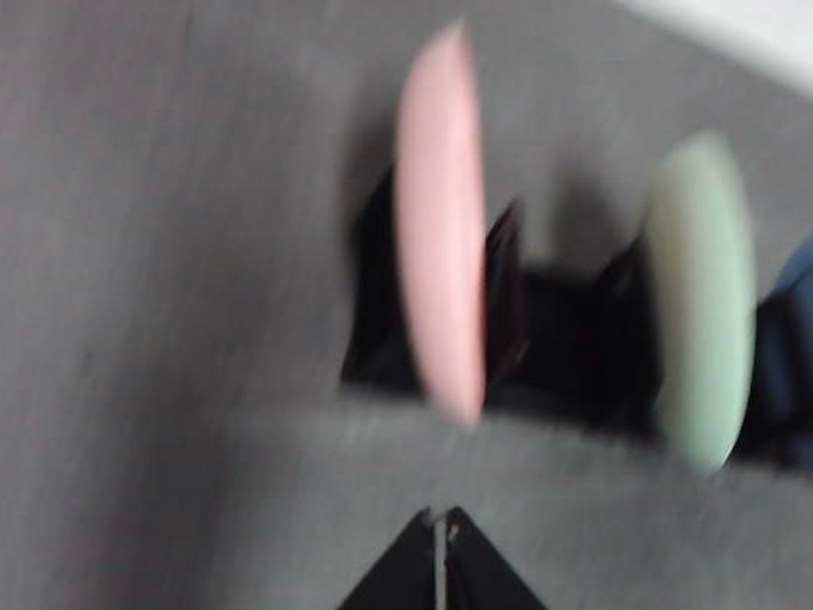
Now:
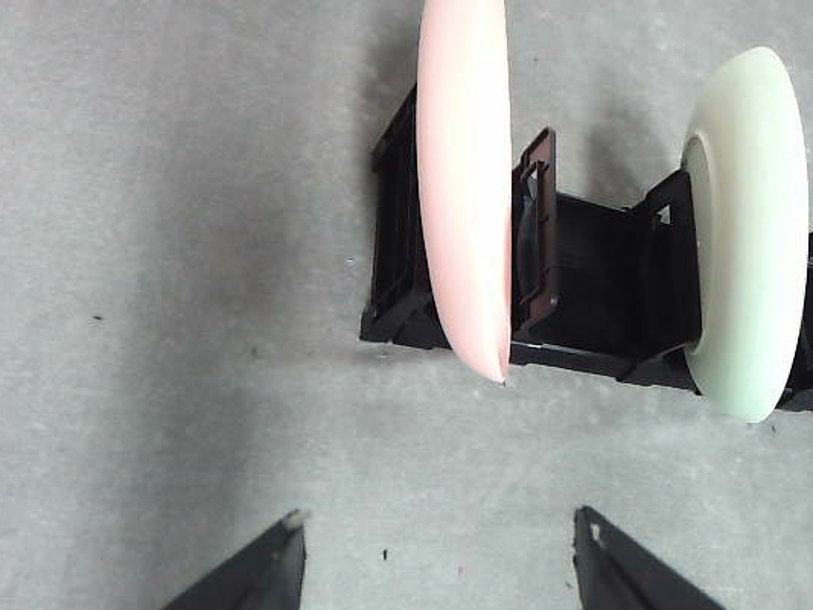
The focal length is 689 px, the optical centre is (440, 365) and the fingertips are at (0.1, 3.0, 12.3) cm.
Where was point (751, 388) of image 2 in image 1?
[708, 434]
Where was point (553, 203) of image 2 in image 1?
[522, 265]
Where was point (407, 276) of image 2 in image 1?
[385, 327]
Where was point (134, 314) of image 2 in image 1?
[125, 359]
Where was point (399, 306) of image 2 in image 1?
[378, 354]
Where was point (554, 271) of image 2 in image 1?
[524, 324]
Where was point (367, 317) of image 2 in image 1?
[348, 363]
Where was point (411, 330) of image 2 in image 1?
[390, 375]
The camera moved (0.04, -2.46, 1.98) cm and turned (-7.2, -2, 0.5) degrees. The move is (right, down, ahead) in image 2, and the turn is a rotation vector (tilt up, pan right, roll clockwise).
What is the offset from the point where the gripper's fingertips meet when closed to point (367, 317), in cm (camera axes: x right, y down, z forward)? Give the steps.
Match in image 1: (348, 363)
Lens distortion: small
Without the rotation = (348, 363) rotated by (7.2, 2, -0.5) degrees = (371, 277)
Shift in y = 277 - 317 = -40 px
Pixels from centre = 277 - 365 = -88 px
Depth = (focal length · move down - pixels from centre · move ahead) / shift = (689 · (-2.46) - (-88) · 1.98) / (-40) = (-1694.94 - (-174.24)) / (-40) = -1520.7 / (-40) = 38.0 cm
Right of the camera = (x - centre x) · depth / focal length = (367 - 440) · 38.0 / 689 = -4.0 cm
Down from the camera = (y - centre y) · depth / focal length = (317 - 365) · 38.0 / 689 = -2.6 cm
From the fingertips = (right, down, depth) - fingertips = (-4.0, -2.6, 38.0) - (0.1, 3.0, 12.3) = (-4.1, -5.6, 25.7) cm
Between the fingers? no
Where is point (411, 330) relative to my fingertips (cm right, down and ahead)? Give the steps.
Match in image 1: (390, 375)
Lens distortion: small
Without the rotation = (390, 375) rotated by (7.2, 2, -0.5) degrees = (414, 288)
Shift in y = 288 - 330 = -42 px
Pixels from centre = 288 - 365 = -77 px
Depth = (focal length · move down - pixels from centre · move ahead) / shift = (689 · (-2.46) - (-77) · 1.98) / (-42) = (-1694.94 - (-152.46)) / (-42) = -1542.48 / (-42) = 36.7 cm
Right of the camera = (x - centre x) · depth / focal length = (411 - 440) · 36.7 / 689 = -1.5 cm
Down from the camera = (y - centre y) · depth / focal length = (330 - 365) · 36.7 / 689 = -1.9 cm
From the fingertips = (right, down, depth) - fingertips = (-1.5, -1.9, 36.7) - (0.1, 3.0, 12.3) = (-1.6, -4.9, 24.4) cm
Between the fingers? no
